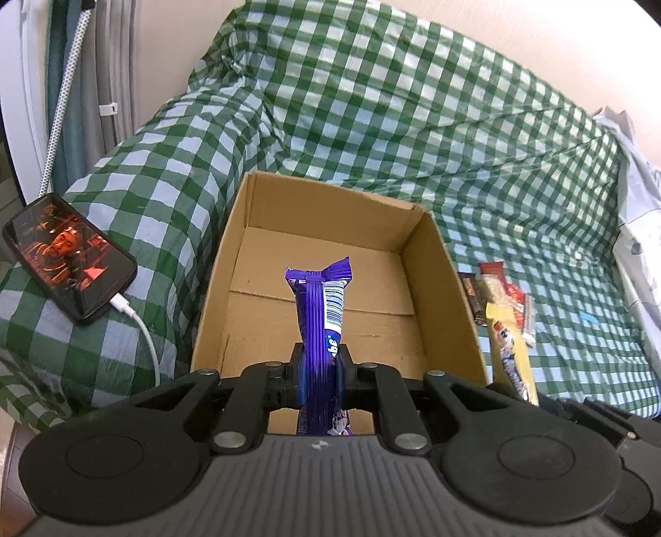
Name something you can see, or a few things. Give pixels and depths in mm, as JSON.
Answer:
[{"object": "purple snack pack", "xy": [320, 314], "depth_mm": 147}, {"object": "empty cardboard box", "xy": [451, 298], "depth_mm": 358}]

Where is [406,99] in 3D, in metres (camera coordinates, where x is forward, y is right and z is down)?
(0.588, 0.189, -0.394)

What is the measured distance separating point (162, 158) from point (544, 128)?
0.88 metres

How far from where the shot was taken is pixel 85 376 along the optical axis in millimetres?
166

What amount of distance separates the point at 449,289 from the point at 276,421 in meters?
0.26

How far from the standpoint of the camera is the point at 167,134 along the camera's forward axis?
35.5cm

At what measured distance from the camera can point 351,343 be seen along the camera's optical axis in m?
0.38

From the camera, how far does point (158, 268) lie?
0.26 metres

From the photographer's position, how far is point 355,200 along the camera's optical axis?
0.44 m

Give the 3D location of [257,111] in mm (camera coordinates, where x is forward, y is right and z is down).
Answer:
(539, -129, -327)

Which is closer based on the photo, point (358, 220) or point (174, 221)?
point (174, 221)

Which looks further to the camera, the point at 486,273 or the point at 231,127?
the point at 486,273

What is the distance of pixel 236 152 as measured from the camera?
0.45 metres

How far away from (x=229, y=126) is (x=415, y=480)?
0.53m

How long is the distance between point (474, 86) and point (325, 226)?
52.0 centimetres

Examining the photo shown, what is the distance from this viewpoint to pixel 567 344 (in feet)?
1.65

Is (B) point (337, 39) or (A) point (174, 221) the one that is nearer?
(A) point (174, 221)

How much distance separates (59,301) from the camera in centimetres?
16.9
